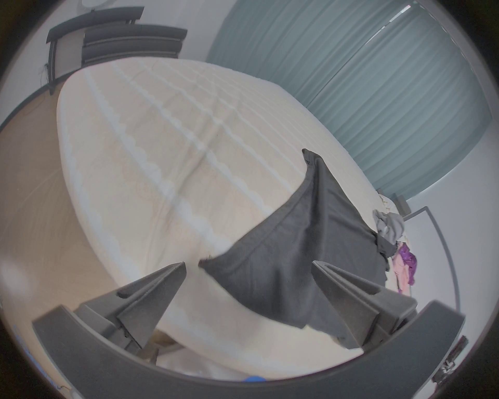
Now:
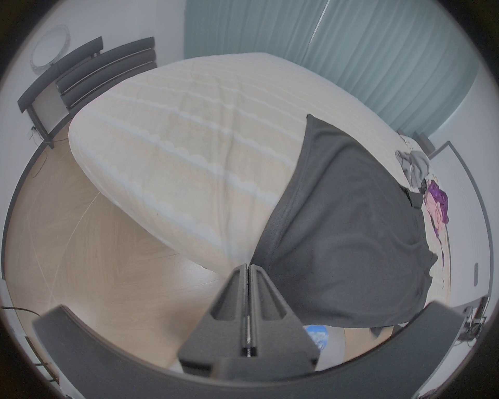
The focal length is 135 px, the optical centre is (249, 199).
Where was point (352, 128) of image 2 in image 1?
[337, 180]
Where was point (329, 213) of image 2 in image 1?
[290, 276]
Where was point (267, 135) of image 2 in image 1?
[246, 165]
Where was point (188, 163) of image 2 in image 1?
[139, 171]
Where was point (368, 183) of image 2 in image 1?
[341, 242]
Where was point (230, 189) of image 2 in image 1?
[175, 221]
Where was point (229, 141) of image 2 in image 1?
[198, 159]
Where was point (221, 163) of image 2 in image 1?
[176, 183]
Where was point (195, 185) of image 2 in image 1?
[135, 202]
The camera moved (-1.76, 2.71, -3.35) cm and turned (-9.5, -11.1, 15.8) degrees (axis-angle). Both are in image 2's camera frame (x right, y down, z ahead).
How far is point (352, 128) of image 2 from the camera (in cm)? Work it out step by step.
Match in image 1: (337, 180)
Lens distortion: too large to triangulate
Depth by eye ≈ 35.0 cm
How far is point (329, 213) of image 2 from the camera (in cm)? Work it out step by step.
Match in image 1: (290, 276)
Lens distortion: too large to triangulate
Depth by eye ≈ 17.2 cm
